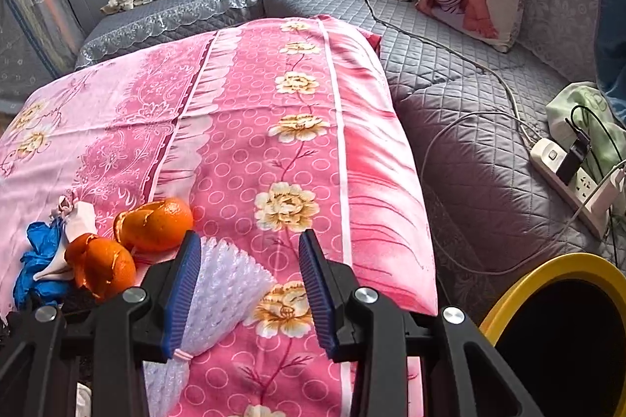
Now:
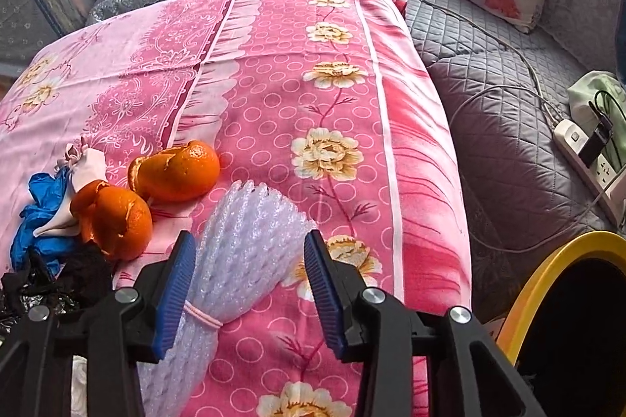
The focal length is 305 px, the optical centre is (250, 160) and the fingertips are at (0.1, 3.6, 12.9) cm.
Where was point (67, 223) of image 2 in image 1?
[63, 268]
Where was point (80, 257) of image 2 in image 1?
[74, 300]
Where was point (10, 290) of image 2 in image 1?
[14, 326]
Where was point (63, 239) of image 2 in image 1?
[59, 283]
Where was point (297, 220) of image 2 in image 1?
[252, 271]
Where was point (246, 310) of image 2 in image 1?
[212, 345]
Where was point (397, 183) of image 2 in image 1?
[350, 231]
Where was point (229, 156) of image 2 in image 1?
[201, 210]
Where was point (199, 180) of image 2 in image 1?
[173, 233]
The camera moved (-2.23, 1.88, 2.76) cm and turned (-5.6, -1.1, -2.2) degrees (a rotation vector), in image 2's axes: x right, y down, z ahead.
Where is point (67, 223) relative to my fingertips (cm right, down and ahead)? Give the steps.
Match in image 1: (63, 268)
Lens distortion: too large to triangulate
Depth ≈ 20.6 cm
Right of the camera ≈ -14.5 cm
Down from the camera ≈ 5.0 cm
Offset = (right, down, depth) - fingertips = (-14.5, 5.0, 20.6) - (0.1, 3.6, 12.9) = (-14.6, 1.4, 7.7) cm
Would the fingertips close on that exact spot? no
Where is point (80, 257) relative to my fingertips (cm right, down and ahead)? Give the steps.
Match in image 1: (74, 300)
Lens distortion: too large to triangulate
Depth ≈ 17.3 cm
Right of the camera ≈ -11.4 cm
Down from the camera ≈ 6.5 cm
Offset = (right, down, depth) - fingertips = (-11.4, 6.5, 17.3) - (0.1, 3.6, 12.9) = (-11.5, 2.9, 4.4) cm
Would the fingertips close on that exact spot? no
